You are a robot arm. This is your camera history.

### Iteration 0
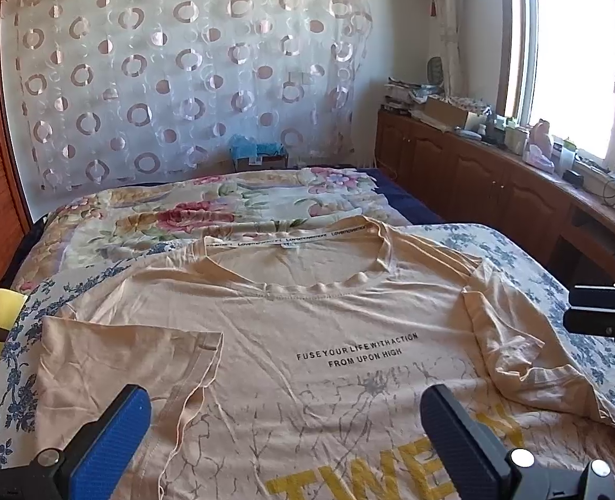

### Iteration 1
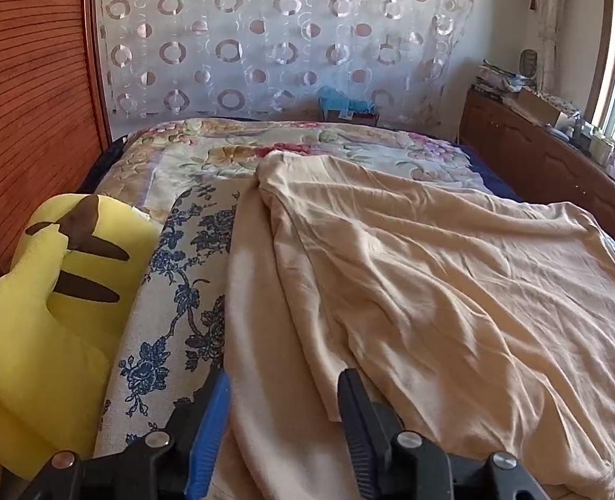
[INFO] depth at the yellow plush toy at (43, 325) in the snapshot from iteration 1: 22 cm
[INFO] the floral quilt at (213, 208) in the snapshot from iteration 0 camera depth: 110 cm
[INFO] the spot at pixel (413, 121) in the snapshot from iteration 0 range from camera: 181 cm
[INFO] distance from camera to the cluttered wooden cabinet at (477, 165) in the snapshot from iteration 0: 142 cm
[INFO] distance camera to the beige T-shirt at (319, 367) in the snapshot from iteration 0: 23 cm
